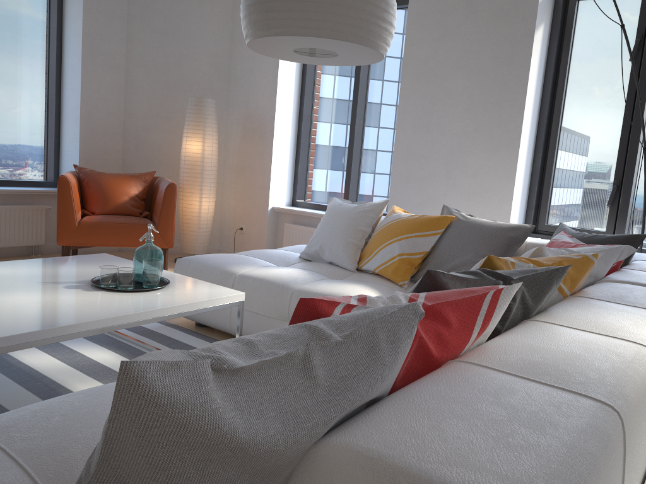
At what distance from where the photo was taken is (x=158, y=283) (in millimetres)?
2412

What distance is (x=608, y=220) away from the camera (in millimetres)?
3964

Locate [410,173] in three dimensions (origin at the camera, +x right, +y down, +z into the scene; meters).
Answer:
(0.69, -0.54, 4.41)

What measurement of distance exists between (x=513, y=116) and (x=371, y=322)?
3.53 m

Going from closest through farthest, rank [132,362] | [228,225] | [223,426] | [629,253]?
[132,362], [223,426], [629,253], [228,225]

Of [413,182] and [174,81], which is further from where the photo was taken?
[174,81]

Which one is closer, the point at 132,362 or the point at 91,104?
the point at 132,362

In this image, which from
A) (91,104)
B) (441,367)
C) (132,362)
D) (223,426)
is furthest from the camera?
(91,104)

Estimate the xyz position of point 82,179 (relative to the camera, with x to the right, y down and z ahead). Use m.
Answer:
(-2.01, -0.53, 4.68)

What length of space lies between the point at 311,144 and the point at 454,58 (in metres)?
1.83

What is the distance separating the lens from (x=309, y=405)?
65cm

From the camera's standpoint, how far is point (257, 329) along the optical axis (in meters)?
2.96

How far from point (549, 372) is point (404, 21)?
4.51 meters

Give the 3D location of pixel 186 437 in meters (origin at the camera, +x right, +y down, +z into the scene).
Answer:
(-0.13, 0.18, 0.52)

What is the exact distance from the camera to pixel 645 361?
3.49 feet

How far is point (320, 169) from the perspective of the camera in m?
5.52

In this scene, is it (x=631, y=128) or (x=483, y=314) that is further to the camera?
(x=631, y=128)

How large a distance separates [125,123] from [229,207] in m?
1.29

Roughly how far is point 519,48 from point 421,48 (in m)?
0.75

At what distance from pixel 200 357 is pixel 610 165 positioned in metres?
4.09

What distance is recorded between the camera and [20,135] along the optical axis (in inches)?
204

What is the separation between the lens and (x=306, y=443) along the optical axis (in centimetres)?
63

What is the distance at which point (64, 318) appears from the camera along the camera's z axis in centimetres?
189
